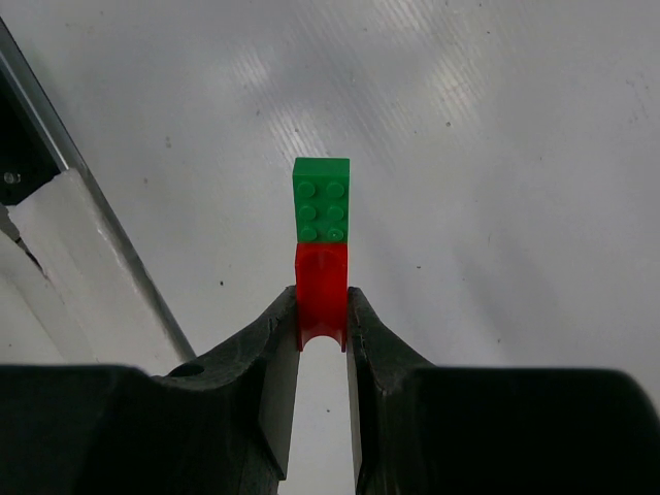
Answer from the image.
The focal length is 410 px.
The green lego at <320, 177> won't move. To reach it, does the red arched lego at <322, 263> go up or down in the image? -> Up
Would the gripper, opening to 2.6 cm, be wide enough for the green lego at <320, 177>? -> Yes
